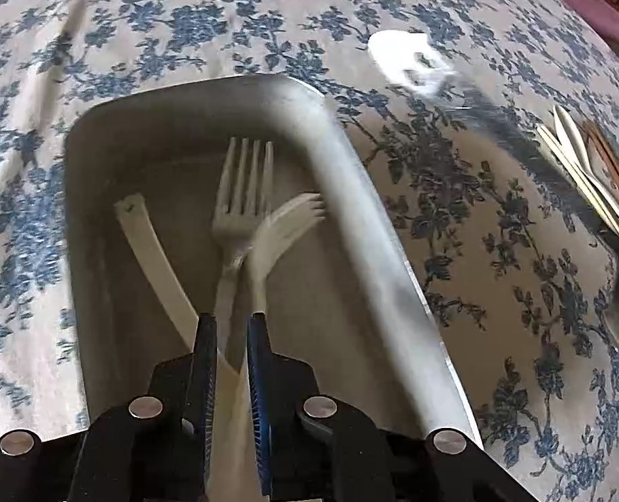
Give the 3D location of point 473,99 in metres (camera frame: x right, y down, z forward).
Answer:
(0.134, -0.115, 0.300)

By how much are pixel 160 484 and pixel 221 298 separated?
4.76 inches

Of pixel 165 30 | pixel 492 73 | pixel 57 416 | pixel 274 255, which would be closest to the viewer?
pixel 57 416

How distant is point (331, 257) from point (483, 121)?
177 mm

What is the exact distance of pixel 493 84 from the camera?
31.7 cm

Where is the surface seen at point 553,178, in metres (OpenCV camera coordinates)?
(0.188, -0.050, 0.276)

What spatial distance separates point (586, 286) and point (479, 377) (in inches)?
4.45

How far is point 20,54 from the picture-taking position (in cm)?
24.9

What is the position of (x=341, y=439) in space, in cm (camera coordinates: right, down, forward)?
(0.7, 3.6, 7.4)

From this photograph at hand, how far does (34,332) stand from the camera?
0.165m

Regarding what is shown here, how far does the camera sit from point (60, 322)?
0.559 feet

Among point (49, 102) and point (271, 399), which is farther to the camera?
point (49, 102)

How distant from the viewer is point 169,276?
182mm

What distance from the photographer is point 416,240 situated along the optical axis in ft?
0.746

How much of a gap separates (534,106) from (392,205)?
20.0 centimetres

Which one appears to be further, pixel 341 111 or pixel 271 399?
pixel 341 111

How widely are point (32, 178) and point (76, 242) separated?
9.6 centimetres

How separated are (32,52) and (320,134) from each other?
0.249 m

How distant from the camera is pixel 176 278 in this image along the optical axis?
19.0 cm

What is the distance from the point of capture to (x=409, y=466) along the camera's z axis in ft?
0.241

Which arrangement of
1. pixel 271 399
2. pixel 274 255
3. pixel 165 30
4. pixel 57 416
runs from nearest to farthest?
pixel 271 399 < pixel 57 416 < pixel 274 255 < pixel 165 30

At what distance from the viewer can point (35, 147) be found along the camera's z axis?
0.211 metres

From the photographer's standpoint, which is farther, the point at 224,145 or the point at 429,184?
the point at 429,184
